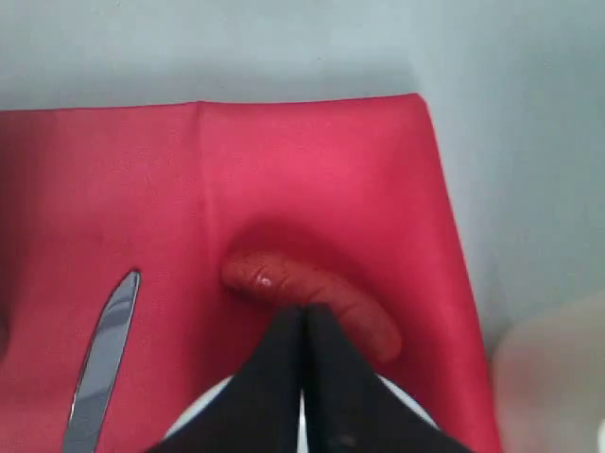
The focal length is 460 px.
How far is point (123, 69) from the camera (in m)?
0.288
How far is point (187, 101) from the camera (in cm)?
28.6
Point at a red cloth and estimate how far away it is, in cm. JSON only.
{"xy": [110, 191], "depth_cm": 25.1}
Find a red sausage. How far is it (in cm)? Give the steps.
Pixel: (267, 276)
Endpoints: (230, 255), (400, 338)
Size in pixels = √((400 - 230)² + (338 - 255)²) = 189 px
True size ≈ 9.3 cm
Distance from the camera = focal length × true size / size in pixels = 460 × 9.3 / 189 = 22.6 cm
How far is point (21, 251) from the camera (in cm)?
23.6
